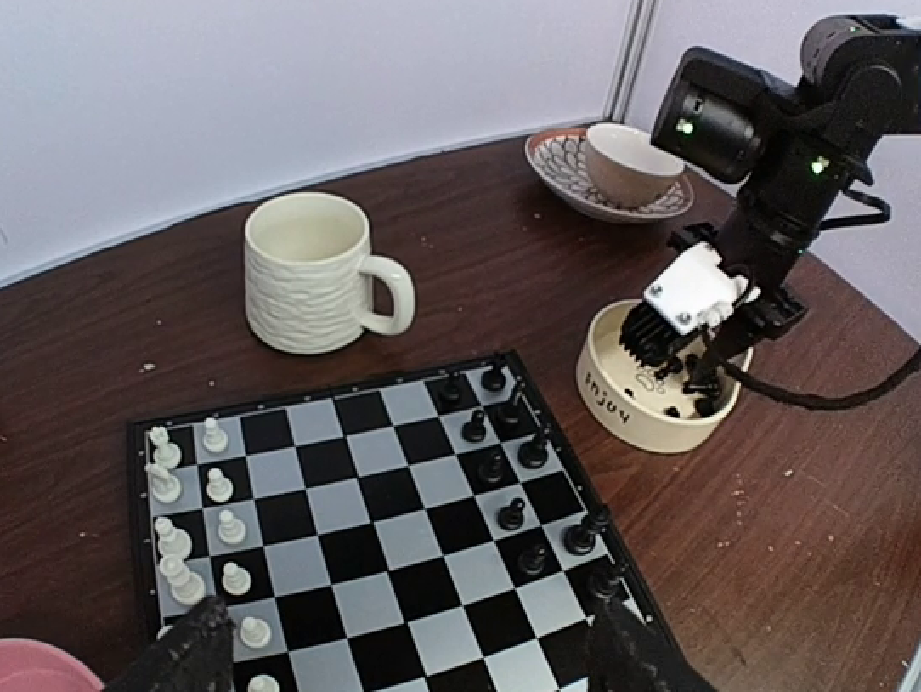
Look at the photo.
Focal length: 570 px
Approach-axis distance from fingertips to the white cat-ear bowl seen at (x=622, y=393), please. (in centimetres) 26 cm
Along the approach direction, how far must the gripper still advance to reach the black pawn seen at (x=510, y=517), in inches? 7 in
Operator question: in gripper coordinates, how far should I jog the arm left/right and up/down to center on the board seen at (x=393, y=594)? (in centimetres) 1 cm to the left, then 16 cm down
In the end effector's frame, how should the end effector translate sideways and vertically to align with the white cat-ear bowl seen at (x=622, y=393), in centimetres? 15 cm to the right, then 10 cm down
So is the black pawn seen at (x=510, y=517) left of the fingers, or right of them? right
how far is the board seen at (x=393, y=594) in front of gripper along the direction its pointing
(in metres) 0.14 m
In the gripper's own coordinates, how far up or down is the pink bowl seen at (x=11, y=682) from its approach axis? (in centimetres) 18 cm down
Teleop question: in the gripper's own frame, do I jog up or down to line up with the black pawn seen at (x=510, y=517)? down
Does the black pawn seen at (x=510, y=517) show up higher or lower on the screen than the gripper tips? higher
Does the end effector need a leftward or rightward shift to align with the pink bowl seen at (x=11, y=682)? left
